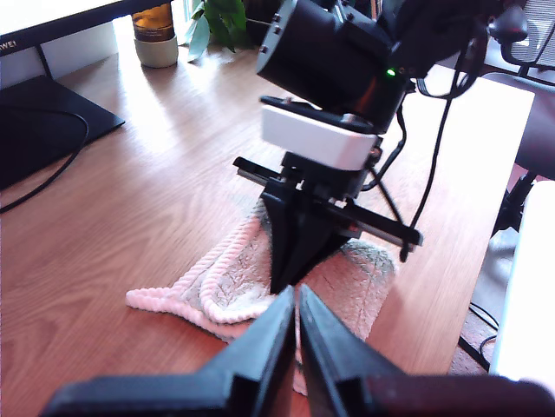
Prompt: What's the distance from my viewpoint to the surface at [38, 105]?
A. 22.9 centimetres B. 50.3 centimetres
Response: B

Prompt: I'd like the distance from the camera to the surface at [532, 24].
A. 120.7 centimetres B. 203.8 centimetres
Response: A

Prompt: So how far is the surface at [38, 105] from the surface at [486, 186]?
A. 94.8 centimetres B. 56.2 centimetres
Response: B

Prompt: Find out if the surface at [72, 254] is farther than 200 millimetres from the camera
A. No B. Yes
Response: B

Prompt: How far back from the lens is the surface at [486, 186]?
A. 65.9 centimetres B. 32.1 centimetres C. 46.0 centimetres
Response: C

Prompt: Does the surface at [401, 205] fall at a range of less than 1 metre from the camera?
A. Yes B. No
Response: A

